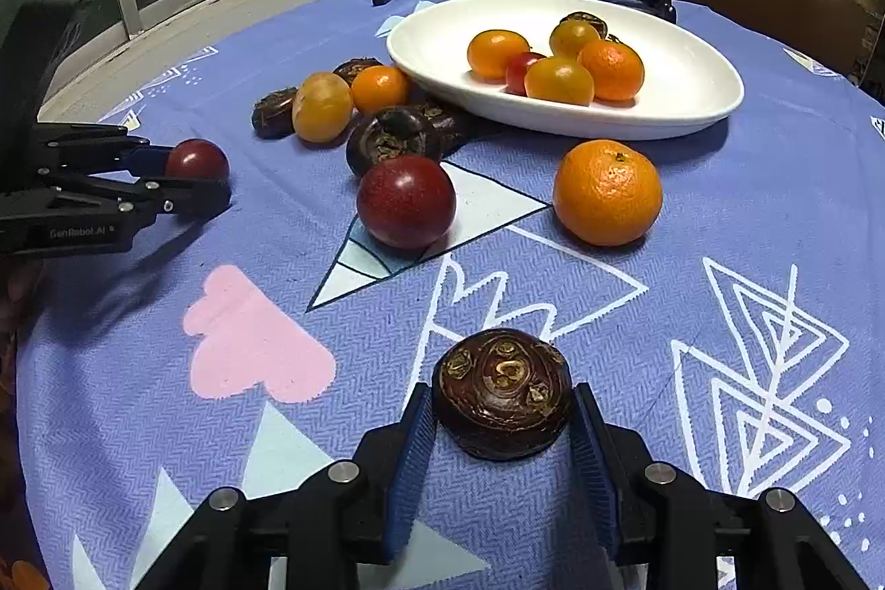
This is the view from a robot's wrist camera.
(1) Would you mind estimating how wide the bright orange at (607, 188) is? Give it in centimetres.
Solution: That'd be about 4.3 cm.
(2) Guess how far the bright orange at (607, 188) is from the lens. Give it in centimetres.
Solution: Close to 14.8 cm.
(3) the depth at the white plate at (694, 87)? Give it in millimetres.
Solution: About 258 mm from the camera.
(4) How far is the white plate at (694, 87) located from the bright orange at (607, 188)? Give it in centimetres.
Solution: Looks like 18.7 cm.
